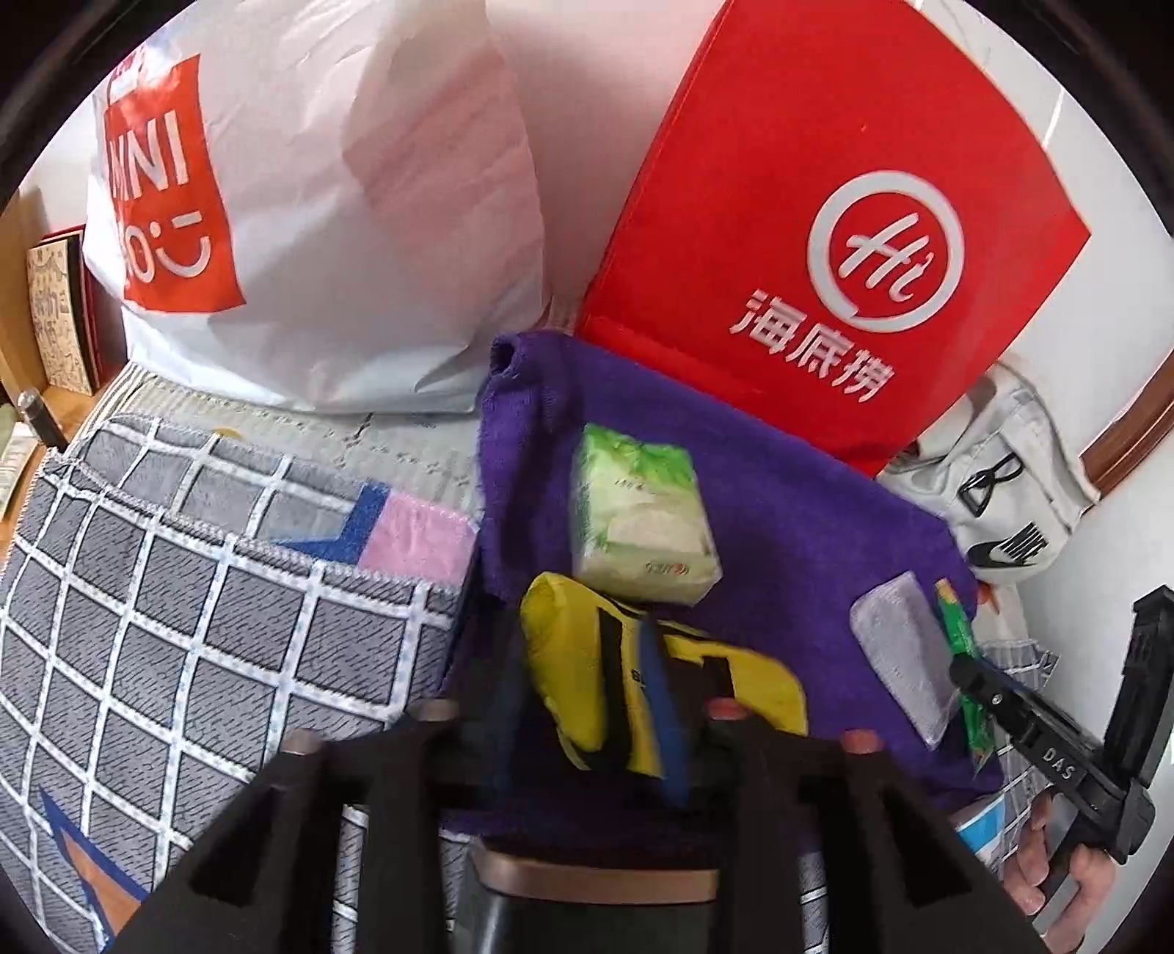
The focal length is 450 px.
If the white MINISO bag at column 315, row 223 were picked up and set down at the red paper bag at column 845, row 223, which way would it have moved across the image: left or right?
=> right
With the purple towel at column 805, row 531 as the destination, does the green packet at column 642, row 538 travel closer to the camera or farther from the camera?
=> farther
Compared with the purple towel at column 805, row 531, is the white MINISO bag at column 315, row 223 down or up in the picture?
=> up
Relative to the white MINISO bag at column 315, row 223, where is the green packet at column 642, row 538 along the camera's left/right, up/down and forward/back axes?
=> 9 centimeters right, 9 centimeters down, 8 centimeters forward
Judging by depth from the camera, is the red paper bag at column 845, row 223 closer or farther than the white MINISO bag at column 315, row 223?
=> farther
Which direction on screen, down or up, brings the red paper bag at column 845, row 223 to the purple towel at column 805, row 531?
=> down
